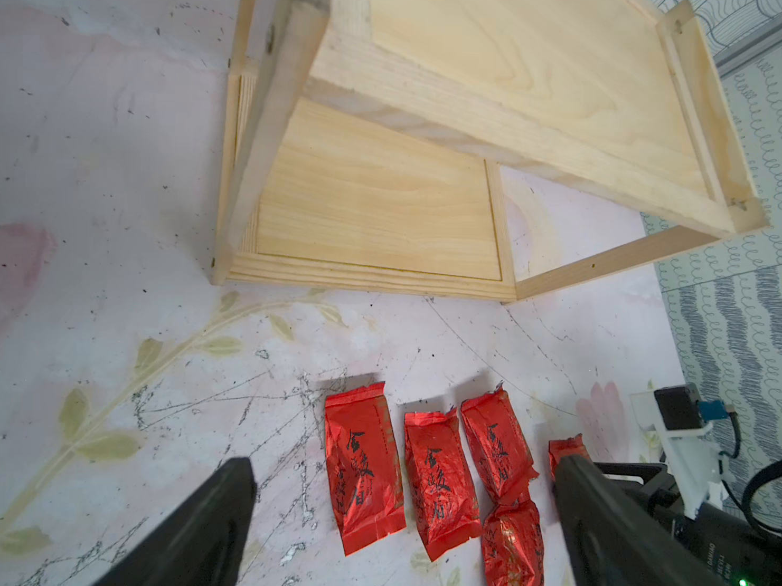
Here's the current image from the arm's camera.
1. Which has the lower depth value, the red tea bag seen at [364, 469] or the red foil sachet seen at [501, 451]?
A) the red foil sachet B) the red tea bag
B
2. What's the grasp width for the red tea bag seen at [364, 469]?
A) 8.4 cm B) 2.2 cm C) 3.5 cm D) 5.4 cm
D
